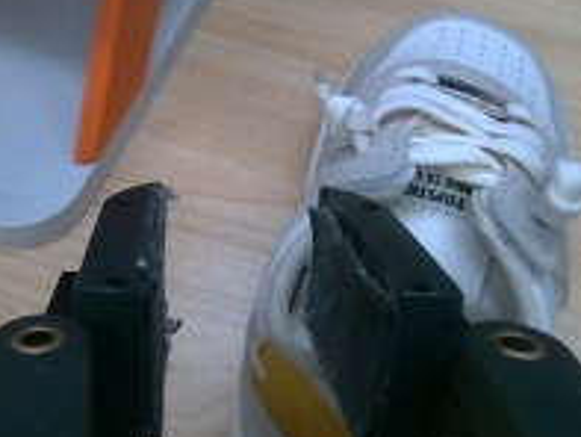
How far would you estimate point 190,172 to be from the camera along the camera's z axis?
0.209 metres

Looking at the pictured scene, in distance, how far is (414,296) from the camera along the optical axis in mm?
76

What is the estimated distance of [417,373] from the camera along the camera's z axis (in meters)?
0.078

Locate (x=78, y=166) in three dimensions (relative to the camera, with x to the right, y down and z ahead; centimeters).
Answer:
(-6.6, -1.6, 19.2)

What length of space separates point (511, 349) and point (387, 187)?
0.045 m

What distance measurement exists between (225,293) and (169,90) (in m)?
0.081

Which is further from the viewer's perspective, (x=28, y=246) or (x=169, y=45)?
(x=169, y=45)

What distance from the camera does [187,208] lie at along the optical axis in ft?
0.664

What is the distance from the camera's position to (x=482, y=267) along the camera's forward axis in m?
0.120

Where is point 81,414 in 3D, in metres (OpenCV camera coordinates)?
(-0.020, 0.018, 0.058)

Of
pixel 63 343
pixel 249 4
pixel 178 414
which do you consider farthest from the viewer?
pixel 249 4

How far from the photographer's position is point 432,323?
7.7 centimetres

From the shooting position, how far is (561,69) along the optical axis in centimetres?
24.8

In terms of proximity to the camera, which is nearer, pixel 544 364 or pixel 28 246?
pixel 544 364

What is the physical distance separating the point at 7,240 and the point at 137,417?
0.131 m

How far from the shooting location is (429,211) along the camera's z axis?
0.403 ft

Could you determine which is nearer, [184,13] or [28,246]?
[28,246]

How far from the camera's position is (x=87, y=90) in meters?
0.183

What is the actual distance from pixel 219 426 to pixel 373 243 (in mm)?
101

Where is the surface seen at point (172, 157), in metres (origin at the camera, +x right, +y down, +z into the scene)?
(-0.040, -0.020, 0.211)

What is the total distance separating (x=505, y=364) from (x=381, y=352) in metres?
0.013

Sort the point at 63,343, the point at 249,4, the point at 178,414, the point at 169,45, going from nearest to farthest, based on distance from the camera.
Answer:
the point at 63,343 → the point at 178,414 → the point at 169,45 → the point at 249,4

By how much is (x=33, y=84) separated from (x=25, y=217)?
0.054m
